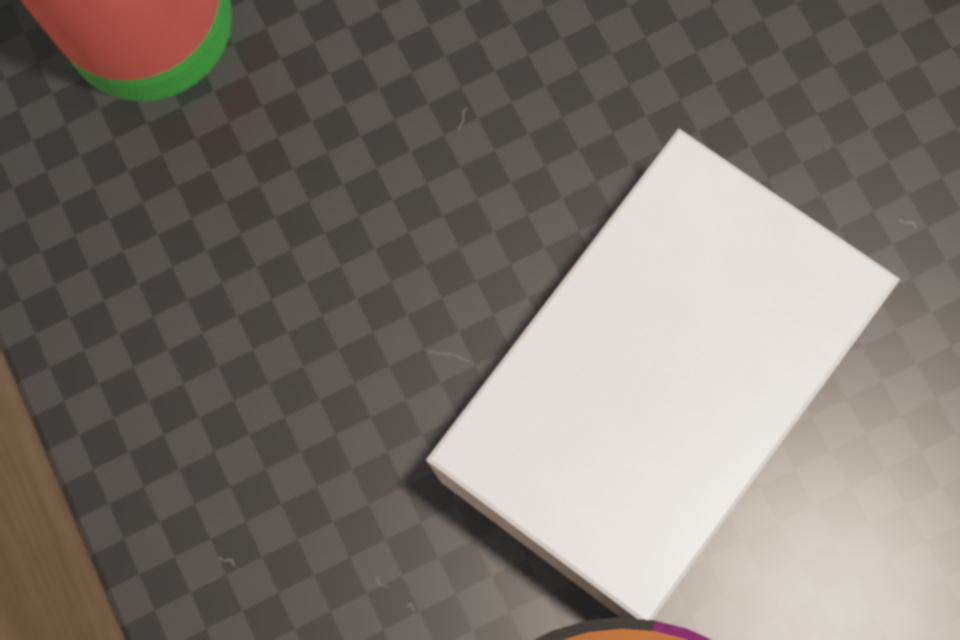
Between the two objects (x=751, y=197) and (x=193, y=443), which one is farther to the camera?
(x=193, y=443)

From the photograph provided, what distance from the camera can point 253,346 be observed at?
1.344 feet

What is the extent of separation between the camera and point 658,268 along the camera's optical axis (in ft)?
1.205

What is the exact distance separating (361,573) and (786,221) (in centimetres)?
12.9

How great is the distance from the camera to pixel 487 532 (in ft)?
1.298

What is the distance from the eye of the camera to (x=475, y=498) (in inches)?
14.36

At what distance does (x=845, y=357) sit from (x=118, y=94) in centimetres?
19.3

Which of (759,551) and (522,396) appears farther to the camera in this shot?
(759,551)

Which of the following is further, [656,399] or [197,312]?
[197,312]

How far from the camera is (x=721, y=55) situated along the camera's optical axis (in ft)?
1.374

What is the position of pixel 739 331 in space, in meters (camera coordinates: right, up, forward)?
(0.056, -0.002, 0.363)

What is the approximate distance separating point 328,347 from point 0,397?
31.87 inches

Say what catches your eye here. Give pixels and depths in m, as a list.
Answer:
- block (660, 378): 0.362 m

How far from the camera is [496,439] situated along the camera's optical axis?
1.184 feet

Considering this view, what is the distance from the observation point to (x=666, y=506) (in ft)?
1.166

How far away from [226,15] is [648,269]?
13.4 cm

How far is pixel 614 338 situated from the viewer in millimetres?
364

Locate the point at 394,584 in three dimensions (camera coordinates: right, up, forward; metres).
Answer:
(-0.020, -0.062, 0.394)
